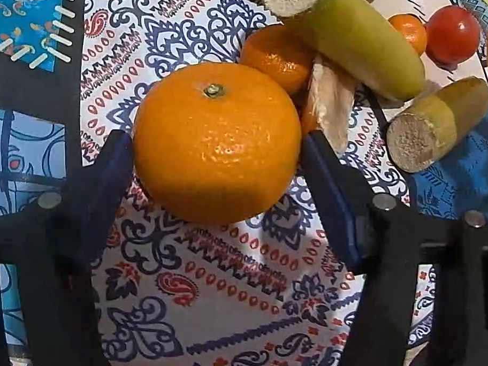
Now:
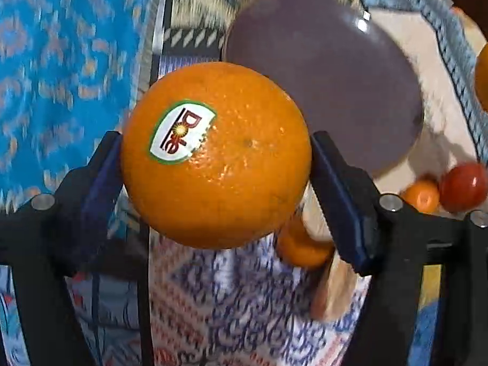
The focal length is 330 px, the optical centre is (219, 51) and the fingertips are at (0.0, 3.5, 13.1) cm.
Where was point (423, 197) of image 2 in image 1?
[409, 29]
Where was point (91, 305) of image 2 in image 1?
[1, 148]
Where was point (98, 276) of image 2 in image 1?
[12, 112]
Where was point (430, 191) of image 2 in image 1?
[416, 25]
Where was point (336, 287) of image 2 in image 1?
[326, 105]
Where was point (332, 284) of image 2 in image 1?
[320, 98]
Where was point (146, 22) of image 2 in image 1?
out of view
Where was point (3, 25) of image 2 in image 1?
out of view
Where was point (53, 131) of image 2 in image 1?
out of view
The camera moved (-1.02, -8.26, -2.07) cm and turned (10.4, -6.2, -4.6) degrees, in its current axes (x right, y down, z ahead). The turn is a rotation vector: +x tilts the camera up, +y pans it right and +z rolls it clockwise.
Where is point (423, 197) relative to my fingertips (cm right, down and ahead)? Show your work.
In image 1: (409, 29)
Lens distortion: too large to triangulate
Estimated depth ≈ 19.7 cm
Right of the camera ≈ 15.5 cm
Down from the camera ≈ 11.1 cm
From the fingertips = (right, down, depth) - fingertips = (15.5, 11.1, 19.7) - (0.0, 3.5, 13.1) = (15.5, 7.6, 6.6) cm
If I closed now, would that point be between the fingertips? no
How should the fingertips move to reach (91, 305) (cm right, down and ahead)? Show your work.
In image 1: (1, 148)
Lens distortion: too large to triangulate
Estimated depth ≈ 12.6 cm
Right of the camera ≈ -6.8 cm
Down from the camera ≈ 13.4 cm
From the fingertips = (right, down, depth) - fingertips = (-6.8, 13.4, 12.6) - (0.0, 3.5, 13.1) = (-6.8, 9.9, -0.5) cm
If I closed now, would that point be between the fingertips? no
